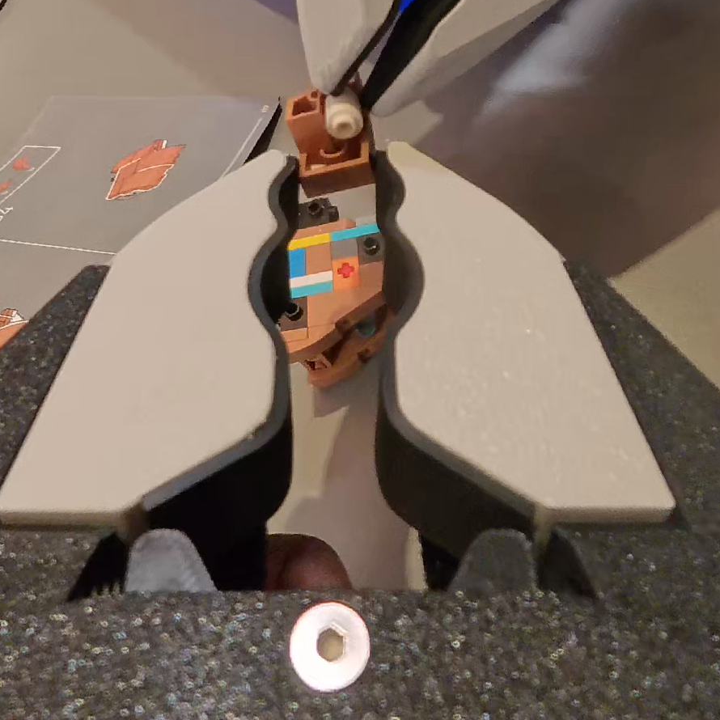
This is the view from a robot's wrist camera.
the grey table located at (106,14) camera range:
30.9 centimeters.
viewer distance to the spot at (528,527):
6.9 centimeters.
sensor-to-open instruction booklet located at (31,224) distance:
23.5 centimeters.
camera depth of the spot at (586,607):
5.9 centimeters.
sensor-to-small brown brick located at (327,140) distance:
13.3 centimeters.
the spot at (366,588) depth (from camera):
19.1 centimeters.
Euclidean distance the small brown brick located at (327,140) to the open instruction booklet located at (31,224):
15.6 centimeters.
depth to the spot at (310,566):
19.3 centimeters.
